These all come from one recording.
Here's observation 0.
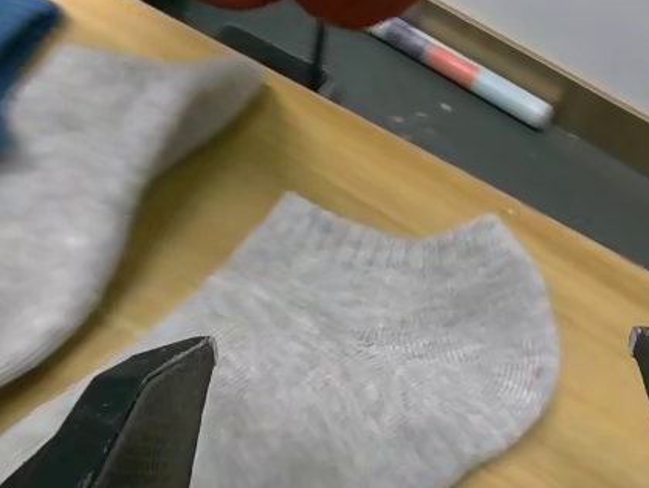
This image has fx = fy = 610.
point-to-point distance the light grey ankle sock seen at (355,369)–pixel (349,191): 6.8cm.
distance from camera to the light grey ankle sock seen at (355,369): 16.7cm.
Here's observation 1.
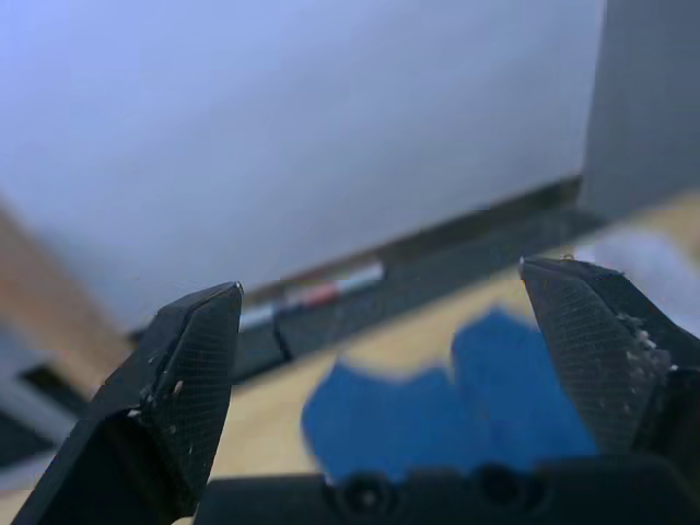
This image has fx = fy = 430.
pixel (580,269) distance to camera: 8.6cm.
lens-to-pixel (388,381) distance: 26.5cm.
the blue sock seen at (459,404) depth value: 25.0cm.
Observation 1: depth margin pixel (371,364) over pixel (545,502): 23.6cm.
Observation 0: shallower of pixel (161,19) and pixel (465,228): Pixel (465,228).
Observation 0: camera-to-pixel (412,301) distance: 18.2cm.
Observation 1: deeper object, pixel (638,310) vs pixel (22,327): Pixel (22,327).
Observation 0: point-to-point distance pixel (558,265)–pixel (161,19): 18.5cm.
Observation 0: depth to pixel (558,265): 19.0cm.
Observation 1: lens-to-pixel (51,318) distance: 25.3cm.
